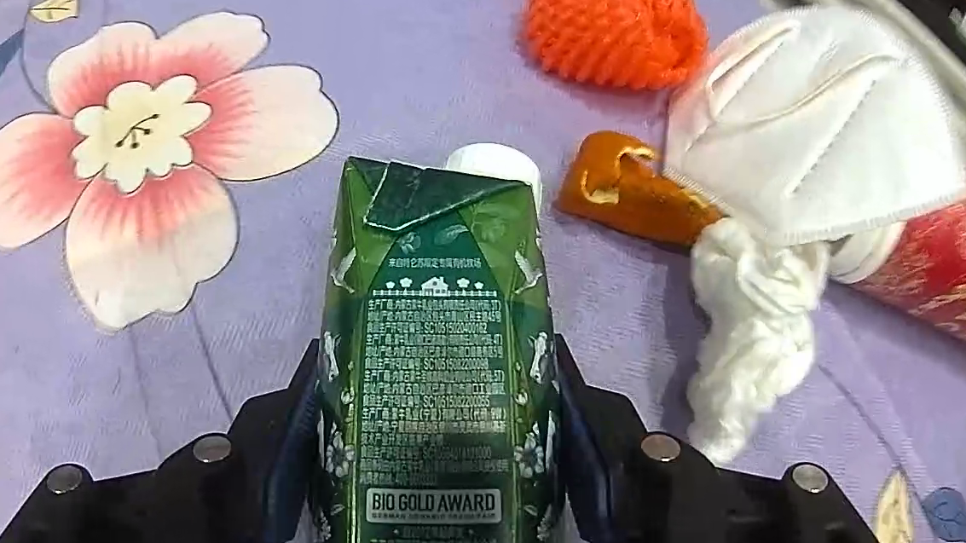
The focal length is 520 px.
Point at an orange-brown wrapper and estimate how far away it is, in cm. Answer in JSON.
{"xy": [633, 199], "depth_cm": 16.2}
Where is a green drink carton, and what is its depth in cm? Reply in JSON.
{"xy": [437, 412], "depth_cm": 8.6}
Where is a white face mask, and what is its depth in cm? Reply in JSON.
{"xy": [821, 130], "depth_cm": 12.9}
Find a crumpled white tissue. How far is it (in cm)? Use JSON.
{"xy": [749, 352], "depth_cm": 11.5}
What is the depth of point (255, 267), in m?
0.156
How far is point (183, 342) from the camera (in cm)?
14.0
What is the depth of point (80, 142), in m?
0.176
